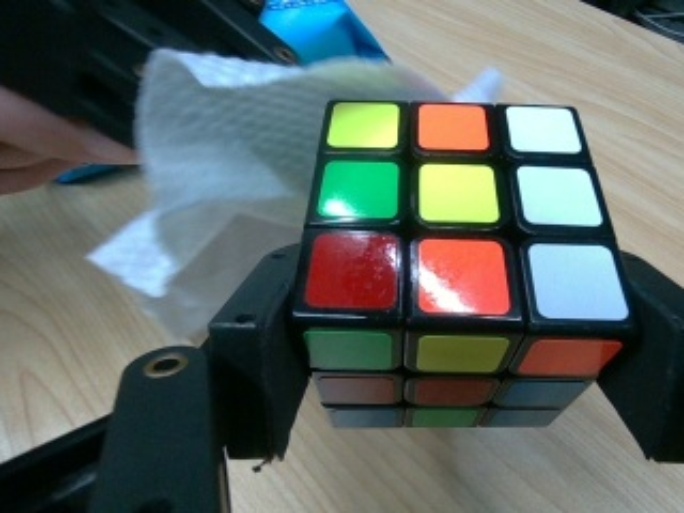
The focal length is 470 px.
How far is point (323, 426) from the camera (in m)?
0.180
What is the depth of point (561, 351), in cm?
6.8
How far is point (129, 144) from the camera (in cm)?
11.1
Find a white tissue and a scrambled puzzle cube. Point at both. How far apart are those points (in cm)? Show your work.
White tissue: pixel (255, 154), depth ≈ 11.1 cm
Scrambled puzzle cube: pixel (462, 308), depth ≈ 6.5 cm
Gap across the image ≈ 5.3 cm
Depth gap = 11.1 − 6.5 = 4.6 cm
Distance = √(gap across the image² + depth gap²) = √(5.3² + 4.6²) = 7.0 cm
